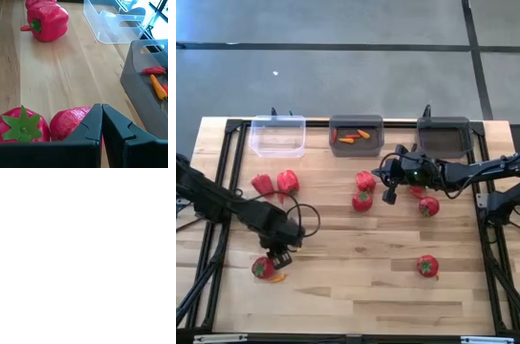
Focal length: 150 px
Q1. Which has the larger depth value, the tomato at pixel column 19, row 128 or point column 66, row 16?
A1. point column 66, row 16

Q2. Which has the larger depth value, point column 99, row 41 or the red pepper at pixel column 70, row 122?
A2. point column 99, row 41

Q3. Which has the larger depth value, point column 40, row 91 or point column 161, row 34?
A3. point column 161, row 34

Q4. Which has the larger depth value, point column 45, row 55 or point column 140, row 116?
A4. point column 45, row 55

Q5. Say the depth of point column 7, row 88. Give it in millimetres. Roughly is fine.
A5. 257 millimeters

